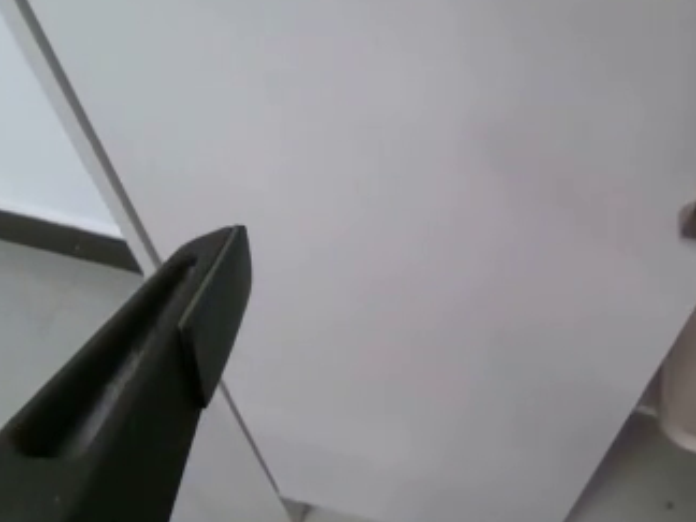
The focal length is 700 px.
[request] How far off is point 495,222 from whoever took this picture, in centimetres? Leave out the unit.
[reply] 29.5
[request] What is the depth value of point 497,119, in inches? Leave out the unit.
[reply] 9.9
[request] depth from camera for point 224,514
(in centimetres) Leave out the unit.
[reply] 75.8
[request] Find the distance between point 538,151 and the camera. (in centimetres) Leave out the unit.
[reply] 25.8
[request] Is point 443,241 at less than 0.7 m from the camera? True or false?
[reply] True
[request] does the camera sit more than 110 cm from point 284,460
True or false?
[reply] False
